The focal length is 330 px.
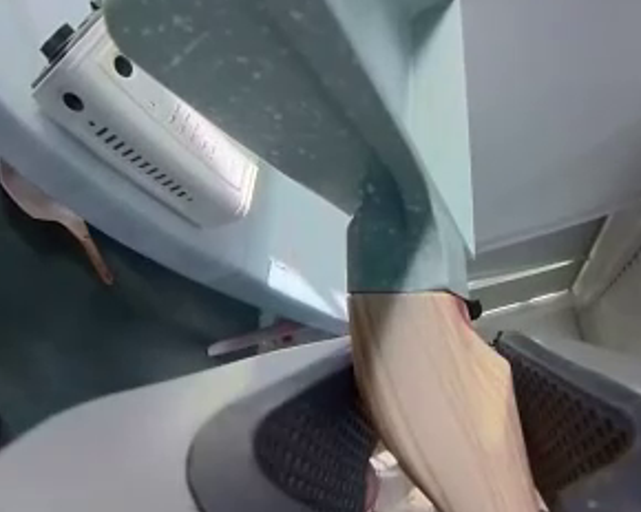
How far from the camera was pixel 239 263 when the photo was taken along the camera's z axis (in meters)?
0.58

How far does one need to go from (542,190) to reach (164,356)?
198.7 cm

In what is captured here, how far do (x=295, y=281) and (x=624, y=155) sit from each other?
5.896 ft

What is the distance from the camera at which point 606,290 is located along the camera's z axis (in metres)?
3.48

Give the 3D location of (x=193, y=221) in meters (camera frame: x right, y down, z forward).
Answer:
(-0.181, -0.044, 0.494)

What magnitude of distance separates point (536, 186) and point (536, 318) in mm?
3998

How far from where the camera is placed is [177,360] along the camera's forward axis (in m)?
1.46

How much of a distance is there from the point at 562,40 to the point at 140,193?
120.7 cm

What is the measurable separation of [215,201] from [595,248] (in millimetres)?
3900

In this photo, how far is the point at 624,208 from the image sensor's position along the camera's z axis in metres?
1.75

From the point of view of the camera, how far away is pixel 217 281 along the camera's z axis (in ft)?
2.00

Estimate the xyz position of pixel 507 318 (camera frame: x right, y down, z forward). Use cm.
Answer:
(279.4, 110.6, 470.0)

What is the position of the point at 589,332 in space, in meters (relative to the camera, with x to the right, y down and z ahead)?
(3.974, 1.432, 4.121)

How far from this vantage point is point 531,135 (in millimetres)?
1154

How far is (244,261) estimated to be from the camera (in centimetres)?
58.7

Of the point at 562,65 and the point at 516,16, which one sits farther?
the point at 562,65

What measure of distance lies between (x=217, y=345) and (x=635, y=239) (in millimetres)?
3165

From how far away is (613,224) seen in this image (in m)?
2.23

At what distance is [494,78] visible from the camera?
91.6 cm
